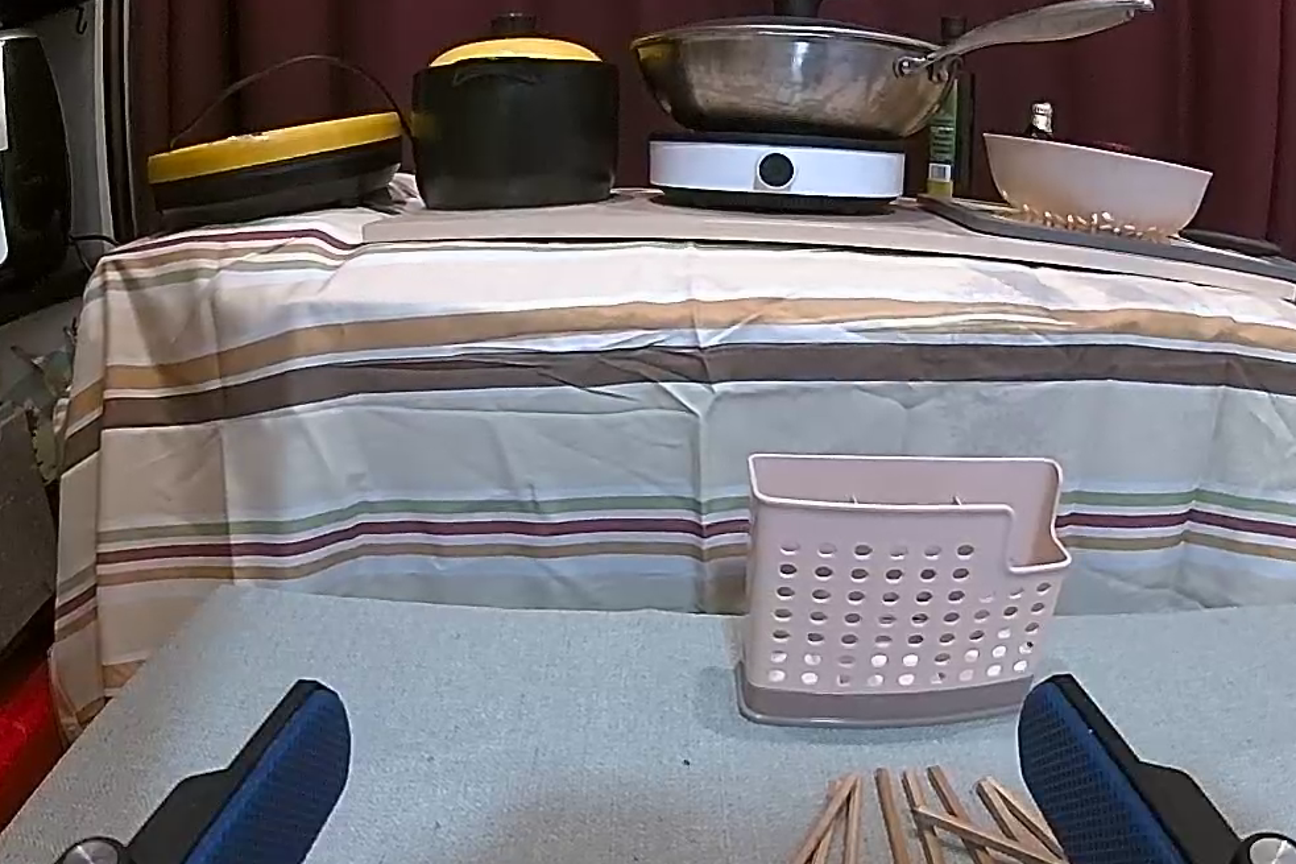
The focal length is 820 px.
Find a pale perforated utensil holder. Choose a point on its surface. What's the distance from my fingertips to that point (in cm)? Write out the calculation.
Where the fingertips would meet: pixel (685, 674), depth: about 13.1 cm
Pale perforated utensil holder: pixel (901, 594), depth: about 42.0 cm
Ahead = object depth - fingertip depth = 42.0 - 13.1 = 28.9 cm
Right of the fingertips: about 11.4 cm
Down from the fingertips: about 3.6 cm
Total distance = sqrt(ahead^2 + right^2 + down^2) = sqrt(28.9^2 + 11.4^2 + 3.6^2) = 31.3 cm
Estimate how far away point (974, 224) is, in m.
0.67
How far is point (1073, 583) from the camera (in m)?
0.64
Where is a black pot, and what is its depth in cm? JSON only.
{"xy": [513, 116], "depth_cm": 69.4}
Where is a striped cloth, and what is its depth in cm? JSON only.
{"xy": [513, 426], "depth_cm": 62.5}
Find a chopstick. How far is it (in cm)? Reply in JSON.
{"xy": [916, 796], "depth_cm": 39.2}
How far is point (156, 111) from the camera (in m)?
0.90
